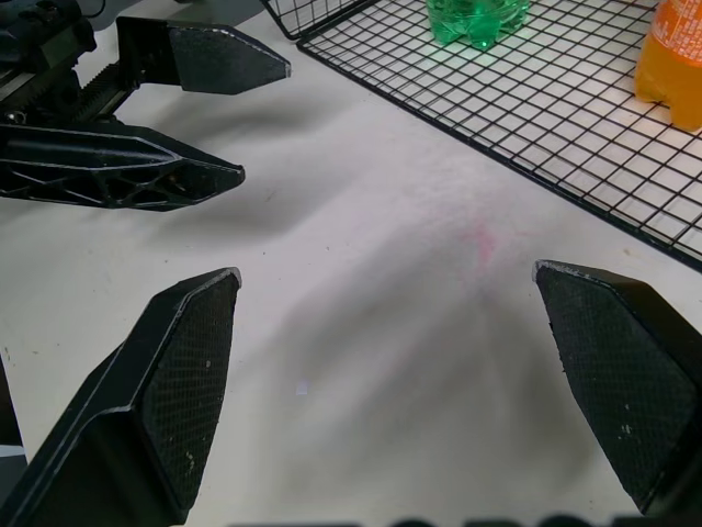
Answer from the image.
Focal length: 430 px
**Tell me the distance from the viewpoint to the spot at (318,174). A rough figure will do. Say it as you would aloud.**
twenty-two centimetres

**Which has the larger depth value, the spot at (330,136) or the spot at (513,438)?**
the spot at (330,136)

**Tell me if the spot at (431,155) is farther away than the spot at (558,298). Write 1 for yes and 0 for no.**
1

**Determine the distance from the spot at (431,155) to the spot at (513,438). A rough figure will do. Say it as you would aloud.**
fourteen centimetres

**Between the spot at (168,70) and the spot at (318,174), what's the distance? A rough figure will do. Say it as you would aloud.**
eight centimetres

